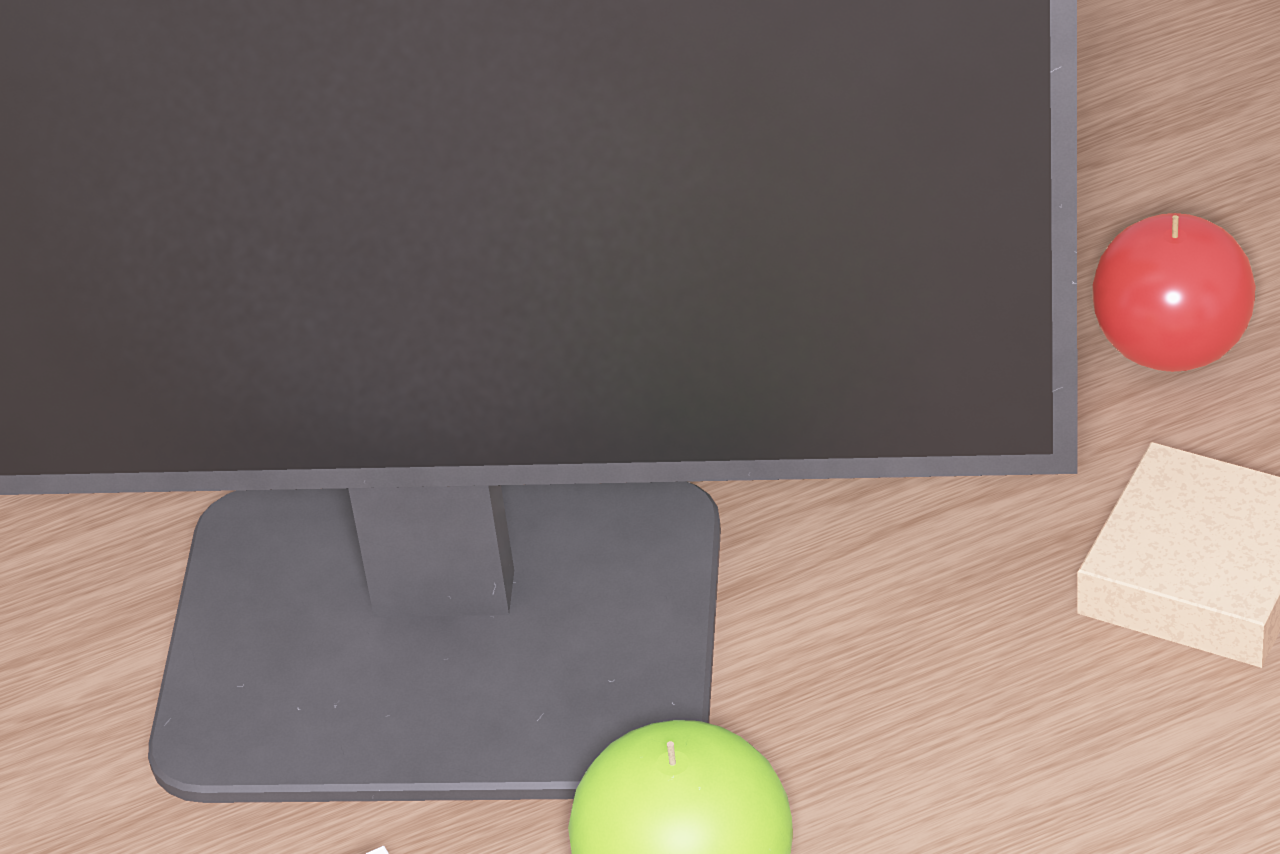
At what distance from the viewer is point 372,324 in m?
1.291

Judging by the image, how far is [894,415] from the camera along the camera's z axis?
4.287 feet

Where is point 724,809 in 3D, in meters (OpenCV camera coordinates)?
(0.030, 0.136, 1.247)

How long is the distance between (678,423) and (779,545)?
138 millimetres

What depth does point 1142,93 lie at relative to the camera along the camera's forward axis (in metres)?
1.633

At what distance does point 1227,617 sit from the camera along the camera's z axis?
1.356 m

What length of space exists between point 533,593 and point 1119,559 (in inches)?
9.25

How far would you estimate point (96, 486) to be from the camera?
1358 millimetres

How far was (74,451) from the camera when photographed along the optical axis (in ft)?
4.414

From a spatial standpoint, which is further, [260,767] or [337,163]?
[260,767]

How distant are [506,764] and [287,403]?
164 millimetres

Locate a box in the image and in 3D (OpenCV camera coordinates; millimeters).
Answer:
(1190,556), at (216, 51, 1378)

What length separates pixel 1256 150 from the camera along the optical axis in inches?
62.82

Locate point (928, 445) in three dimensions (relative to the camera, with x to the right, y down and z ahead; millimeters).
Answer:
(108, 7, 1316)

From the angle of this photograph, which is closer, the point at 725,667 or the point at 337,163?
the point at 337,163

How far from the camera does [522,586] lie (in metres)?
1.419

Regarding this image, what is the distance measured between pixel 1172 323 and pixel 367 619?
0.354 m

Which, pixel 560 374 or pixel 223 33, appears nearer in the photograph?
pixel 223 33
